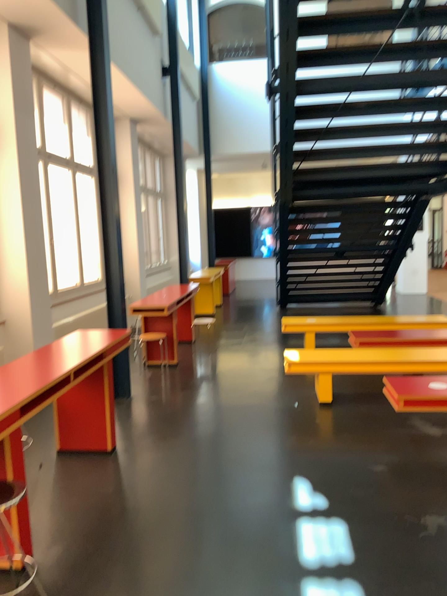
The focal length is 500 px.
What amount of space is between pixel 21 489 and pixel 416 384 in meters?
3.06

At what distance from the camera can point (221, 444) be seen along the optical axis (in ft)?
13.0

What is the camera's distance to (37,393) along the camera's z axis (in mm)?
2678

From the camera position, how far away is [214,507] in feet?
10.0

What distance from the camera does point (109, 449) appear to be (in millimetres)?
3916

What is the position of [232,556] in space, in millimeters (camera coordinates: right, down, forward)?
(54, 1388, 2596)

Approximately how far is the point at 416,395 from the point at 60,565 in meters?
2.88

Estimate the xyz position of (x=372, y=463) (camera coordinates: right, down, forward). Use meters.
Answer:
(1.08, 1.23, 3.56)

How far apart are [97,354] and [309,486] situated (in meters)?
1.70

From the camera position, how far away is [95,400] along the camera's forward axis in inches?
154

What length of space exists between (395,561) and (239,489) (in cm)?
107

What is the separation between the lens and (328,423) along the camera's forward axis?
4.28 meters

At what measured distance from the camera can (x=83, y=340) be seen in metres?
3.61

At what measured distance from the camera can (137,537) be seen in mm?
2773

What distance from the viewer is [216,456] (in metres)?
3.76

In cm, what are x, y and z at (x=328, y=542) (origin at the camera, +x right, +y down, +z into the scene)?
(57, 136, 268)
